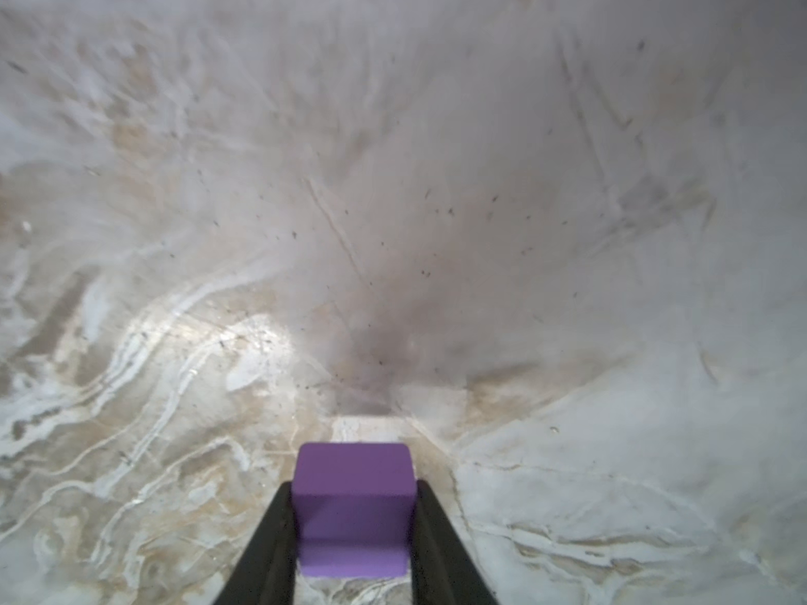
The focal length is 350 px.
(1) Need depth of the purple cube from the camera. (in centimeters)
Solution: Approx. 8.4 cm
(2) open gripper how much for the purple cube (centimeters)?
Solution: Approx. 2.8 cm
